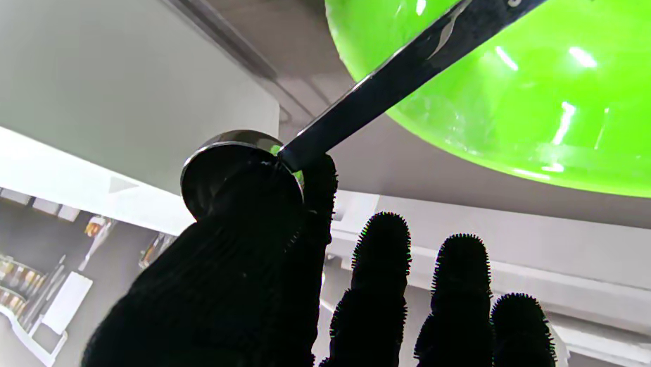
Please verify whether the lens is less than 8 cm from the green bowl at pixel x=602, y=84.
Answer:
No.
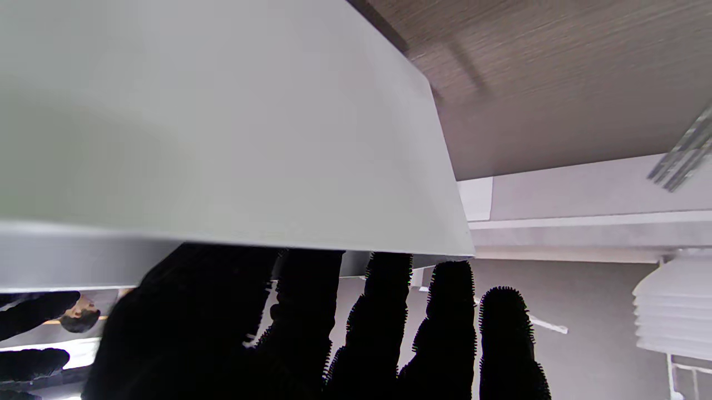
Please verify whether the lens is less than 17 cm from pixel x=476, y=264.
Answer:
No.
